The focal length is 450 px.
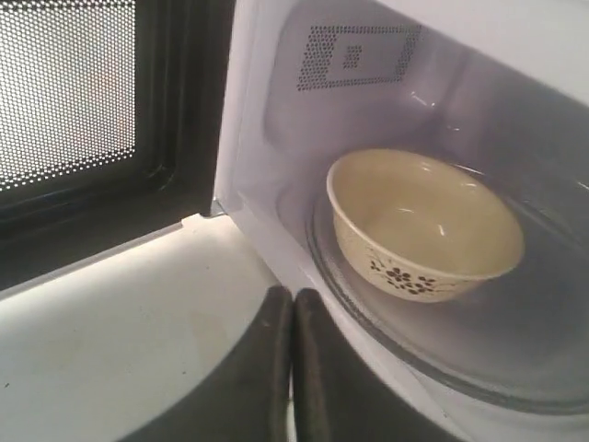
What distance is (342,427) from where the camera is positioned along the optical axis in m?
0.061

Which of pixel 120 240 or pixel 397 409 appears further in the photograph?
pixel 120 240

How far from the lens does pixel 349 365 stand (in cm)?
8.1

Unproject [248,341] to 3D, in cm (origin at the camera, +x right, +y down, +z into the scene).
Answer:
(-0.9, 2.7, 8.9)

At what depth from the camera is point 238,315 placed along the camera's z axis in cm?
32.9

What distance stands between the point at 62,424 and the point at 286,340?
22.0cm

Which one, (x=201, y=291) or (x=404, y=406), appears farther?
(x=201, y=291)

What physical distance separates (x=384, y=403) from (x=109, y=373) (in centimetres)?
25.3

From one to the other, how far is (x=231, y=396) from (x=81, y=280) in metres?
0.297

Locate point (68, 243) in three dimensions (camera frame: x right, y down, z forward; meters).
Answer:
(-0.162, 0.030, 0.329)

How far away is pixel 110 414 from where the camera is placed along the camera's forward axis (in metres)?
0.256

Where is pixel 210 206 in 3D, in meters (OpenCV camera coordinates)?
(-0.071, 0.005, 0.389)

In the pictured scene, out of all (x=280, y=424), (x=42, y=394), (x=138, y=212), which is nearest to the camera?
(x=280, y=424)

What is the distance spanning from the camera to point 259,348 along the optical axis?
0.086 m

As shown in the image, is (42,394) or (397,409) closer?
(397,409)

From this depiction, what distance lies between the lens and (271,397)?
7.0cm

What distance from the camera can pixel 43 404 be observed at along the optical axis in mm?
254

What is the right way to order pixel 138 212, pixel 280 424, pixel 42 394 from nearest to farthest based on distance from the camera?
pixel 280 424 → pixel 42 394 → pixel 138 212

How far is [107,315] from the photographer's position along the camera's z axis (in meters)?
0.309

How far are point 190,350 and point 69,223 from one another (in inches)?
5.19

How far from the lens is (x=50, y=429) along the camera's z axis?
24.4cm

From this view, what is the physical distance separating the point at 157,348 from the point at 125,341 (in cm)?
2.2

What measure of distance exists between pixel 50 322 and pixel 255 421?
0.930 feet
